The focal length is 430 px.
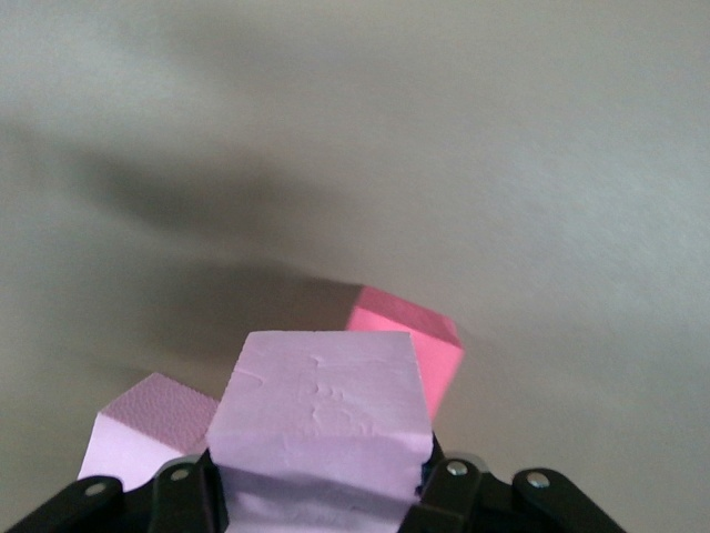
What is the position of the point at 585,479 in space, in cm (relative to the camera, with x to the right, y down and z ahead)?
(15.0, 13.9, 28.0)

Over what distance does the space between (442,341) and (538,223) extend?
9.9 centimetres

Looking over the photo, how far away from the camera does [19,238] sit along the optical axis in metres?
0.311

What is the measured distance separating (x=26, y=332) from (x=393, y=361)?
315 millimetres

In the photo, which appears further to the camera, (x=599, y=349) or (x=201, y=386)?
(x=201, y=386)

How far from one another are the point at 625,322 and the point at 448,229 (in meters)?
0.122

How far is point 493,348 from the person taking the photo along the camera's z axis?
275 mm

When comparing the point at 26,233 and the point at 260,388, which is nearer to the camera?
the point at 260,388

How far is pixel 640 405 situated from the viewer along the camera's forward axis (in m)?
0.268

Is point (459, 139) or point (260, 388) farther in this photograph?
point (459, 139)

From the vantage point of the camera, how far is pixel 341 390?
0.442 feet

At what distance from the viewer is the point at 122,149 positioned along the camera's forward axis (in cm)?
28.9

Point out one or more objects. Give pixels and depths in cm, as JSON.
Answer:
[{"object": "pale pink cube", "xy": [322, 416], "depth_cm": 12.2}]

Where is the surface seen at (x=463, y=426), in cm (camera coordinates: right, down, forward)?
(7.0, 10.6, 28.6)

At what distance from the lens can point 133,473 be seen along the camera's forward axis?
254 millimetres

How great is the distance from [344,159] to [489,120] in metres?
0.090

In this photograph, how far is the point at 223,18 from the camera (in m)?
0.267

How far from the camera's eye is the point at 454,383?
0.282 metres
